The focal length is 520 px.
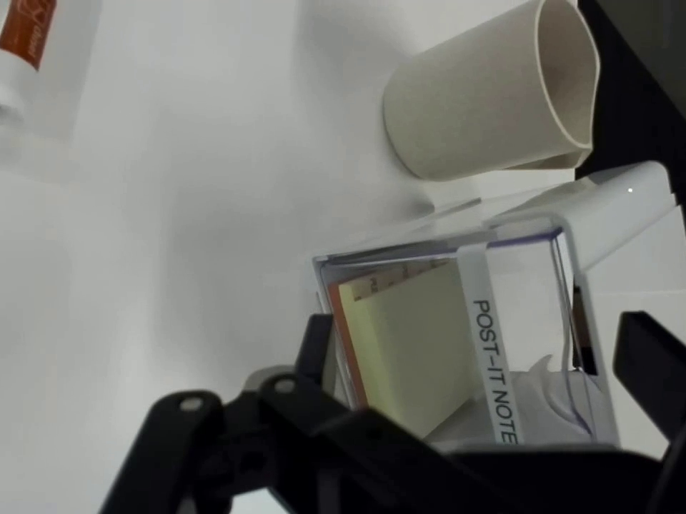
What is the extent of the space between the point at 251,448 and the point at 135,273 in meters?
0.12

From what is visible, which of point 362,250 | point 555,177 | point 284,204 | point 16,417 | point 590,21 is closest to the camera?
point 16,417

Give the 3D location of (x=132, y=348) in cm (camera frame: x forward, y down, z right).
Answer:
(20.6, 3.5, -8.0)

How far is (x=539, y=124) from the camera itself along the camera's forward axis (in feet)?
0.81

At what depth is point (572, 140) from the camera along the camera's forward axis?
25.1cm

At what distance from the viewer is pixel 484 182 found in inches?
15.01

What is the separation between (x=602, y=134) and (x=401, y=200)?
94.83 inches

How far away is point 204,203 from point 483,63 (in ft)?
0.49

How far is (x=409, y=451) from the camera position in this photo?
0.284 feet

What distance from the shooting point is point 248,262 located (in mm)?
243

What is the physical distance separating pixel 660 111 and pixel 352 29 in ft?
11.01

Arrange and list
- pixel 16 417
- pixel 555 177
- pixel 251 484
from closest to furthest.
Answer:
1. pixel 251 484
2. pixel 16 417
3. pixel 555 177

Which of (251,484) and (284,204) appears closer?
(251,484)

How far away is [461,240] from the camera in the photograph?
18.9cm

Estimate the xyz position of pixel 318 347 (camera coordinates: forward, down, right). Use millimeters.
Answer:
(135, 23, -6)

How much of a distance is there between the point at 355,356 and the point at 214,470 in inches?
5.34

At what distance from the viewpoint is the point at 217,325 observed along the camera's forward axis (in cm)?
23.0

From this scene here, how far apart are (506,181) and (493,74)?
0.540 feet

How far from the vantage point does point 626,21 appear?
2715 millimetres

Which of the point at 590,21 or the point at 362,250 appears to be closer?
the point at 362,250

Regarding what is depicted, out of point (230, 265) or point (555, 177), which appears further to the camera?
point (555, 177)

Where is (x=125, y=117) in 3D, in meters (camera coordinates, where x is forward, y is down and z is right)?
(0.212, -0.055, -0.084)

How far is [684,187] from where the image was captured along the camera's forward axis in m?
3.15
